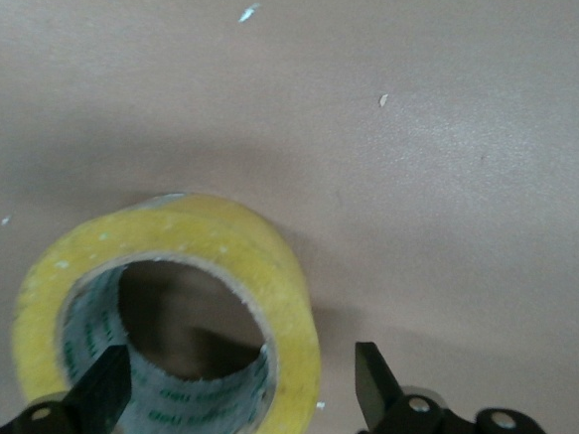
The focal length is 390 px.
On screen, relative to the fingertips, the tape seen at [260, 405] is lower.
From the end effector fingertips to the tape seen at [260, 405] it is 0.027 m.
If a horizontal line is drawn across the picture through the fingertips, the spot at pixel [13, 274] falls above it.
